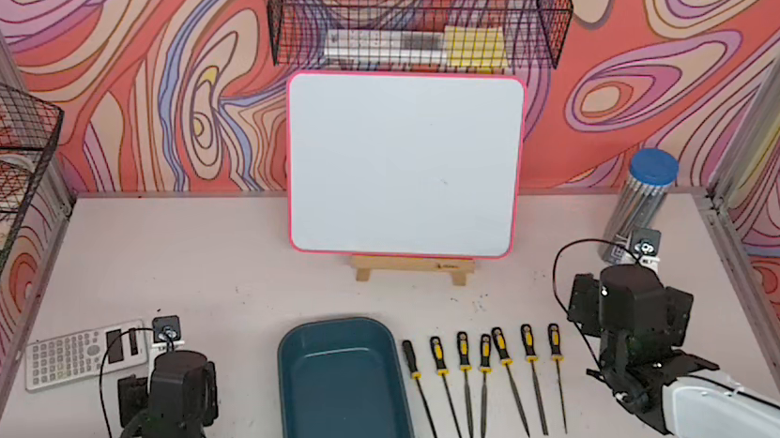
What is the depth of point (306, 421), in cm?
94.2
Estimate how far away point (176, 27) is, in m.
1.018
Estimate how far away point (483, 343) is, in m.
1.018
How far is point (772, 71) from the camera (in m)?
1.070
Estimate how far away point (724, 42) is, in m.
1.045
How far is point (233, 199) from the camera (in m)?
1.247
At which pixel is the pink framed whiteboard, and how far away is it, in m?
(380, 163), 1.026 m
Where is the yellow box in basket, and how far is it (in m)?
(467, 49), 0.834 m
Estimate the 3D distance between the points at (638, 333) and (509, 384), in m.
0.309
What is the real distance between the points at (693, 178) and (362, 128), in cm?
65.4
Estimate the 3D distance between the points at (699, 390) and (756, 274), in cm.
67.2
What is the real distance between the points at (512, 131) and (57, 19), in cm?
68.3
